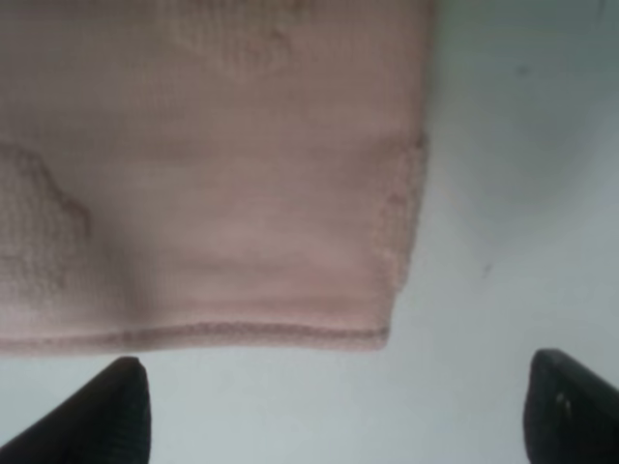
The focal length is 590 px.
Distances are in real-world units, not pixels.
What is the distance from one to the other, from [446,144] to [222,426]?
0.094 m

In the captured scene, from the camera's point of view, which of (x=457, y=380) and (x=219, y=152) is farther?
(x=457, y=380)

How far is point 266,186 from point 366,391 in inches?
2.55

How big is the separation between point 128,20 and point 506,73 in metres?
0.073

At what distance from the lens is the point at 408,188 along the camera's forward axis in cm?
12.4

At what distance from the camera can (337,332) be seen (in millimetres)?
139

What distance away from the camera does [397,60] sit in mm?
112

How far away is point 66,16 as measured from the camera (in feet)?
0.343

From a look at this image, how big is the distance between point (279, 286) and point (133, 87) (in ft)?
0.171

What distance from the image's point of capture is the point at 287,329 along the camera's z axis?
0.138 metres

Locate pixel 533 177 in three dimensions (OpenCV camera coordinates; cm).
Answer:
(4.9, -1.2, 12.9)

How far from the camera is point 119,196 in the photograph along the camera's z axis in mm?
121

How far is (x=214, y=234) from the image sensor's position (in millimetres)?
126

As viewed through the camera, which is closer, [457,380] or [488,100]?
[488,100]

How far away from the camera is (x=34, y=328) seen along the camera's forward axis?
0.133 meters

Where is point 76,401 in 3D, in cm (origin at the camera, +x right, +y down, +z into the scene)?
(-3.6, 2.7, 9.3)

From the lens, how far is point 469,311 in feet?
0.479

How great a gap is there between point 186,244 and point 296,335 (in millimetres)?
34

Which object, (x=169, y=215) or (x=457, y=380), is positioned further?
(x=457, y=380)

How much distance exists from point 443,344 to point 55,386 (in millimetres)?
99

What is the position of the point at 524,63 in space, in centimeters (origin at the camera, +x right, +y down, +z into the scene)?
(4.3, -3.3, 11.7)
